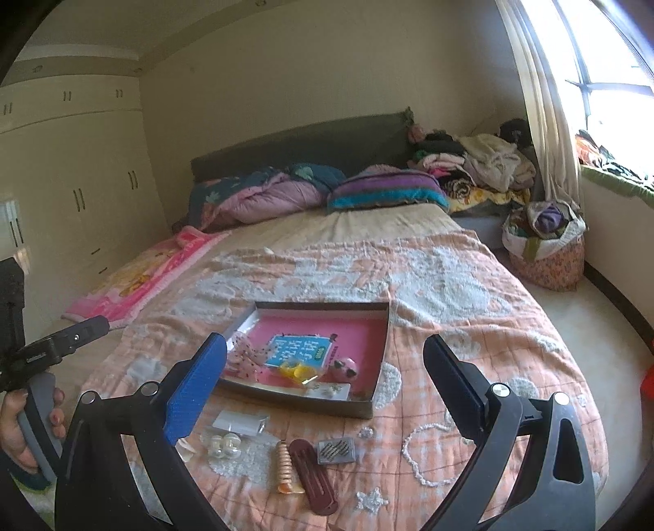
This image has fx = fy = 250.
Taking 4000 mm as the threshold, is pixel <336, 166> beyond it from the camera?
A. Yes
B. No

B. No

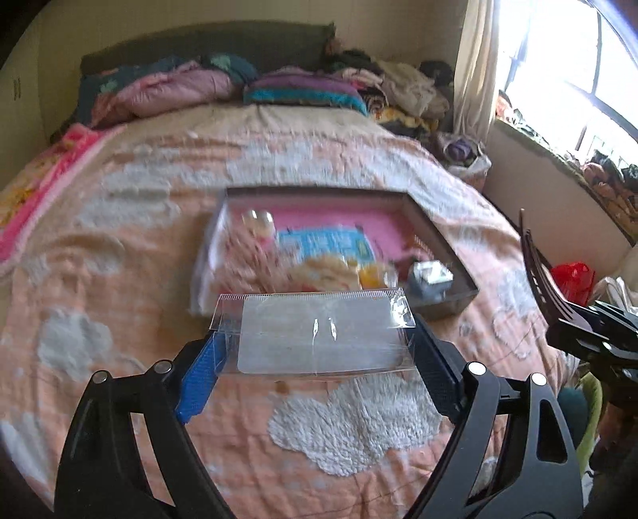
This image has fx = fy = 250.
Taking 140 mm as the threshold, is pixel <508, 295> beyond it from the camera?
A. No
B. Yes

B. Yes

